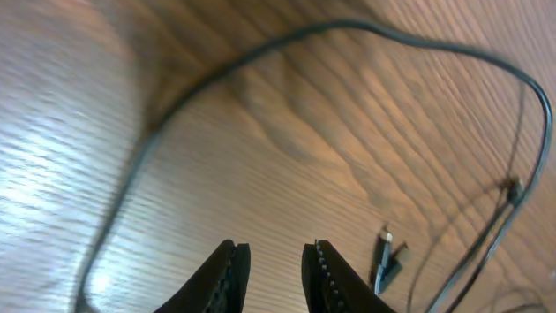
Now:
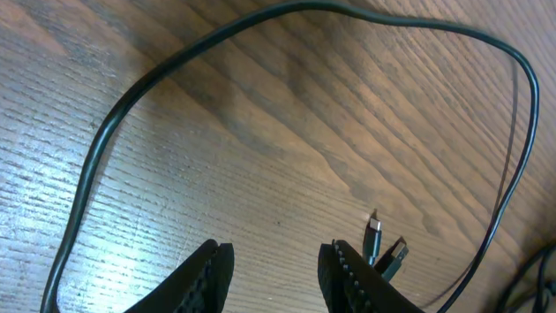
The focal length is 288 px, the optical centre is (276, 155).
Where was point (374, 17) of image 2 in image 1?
[407, 37]
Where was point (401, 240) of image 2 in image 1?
[405, 244]
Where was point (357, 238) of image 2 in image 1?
[370, 242]
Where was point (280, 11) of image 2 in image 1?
[325, 27]
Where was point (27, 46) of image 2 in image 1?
[96, 46]
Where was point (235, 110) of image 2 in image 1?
[275, 117]
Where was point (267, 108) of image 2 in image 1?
[304, 117]
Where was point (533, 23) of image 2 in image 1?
[543, 51]
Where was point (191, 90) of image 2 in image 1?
[239, 96]
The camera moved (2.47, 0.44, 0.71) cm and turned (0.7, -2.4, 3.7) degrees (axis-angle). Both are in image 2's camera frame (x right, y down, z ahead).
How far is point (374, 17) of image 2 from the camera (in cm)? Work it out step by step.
In image 1: (407, 37)
Lens distortion: small
With the camera's turn undone = (407, 37) rotated by (-0.7, 2.4, -3.7) degrees = (413, 30)
Disparity in x = 413 - 374 = 39 px
Pixels from centre = 413 - 276 = 137 px
Depth = (focal length * move right - pixels from centre * move ahead) / disparity = (288 * 2.47 - 137 * 0.71) / 39 = (711.36 - 97.27) / 39 = 614.09 / 39 = 15.7 cm
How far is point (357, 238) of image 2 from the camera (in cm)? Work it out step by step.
In image 1: (370, 242)
Lens distortion: small
With the camera's turn undone = (370, 242) rotated by (-0.7, 2.4, -3.7) degrees = (390, 240)
Disparity in x = 390 - 357 = 33 px
Pixels from centre = 390 - 276 = 114 px
Depth = (focal length * move right - pixels from centre * move ahead) / disparity = (288 * 2.47 - 114 * 0.71) / 33 = (711.36 - 80.94) / 33 = 630.42 / 33 = 19.1 cm
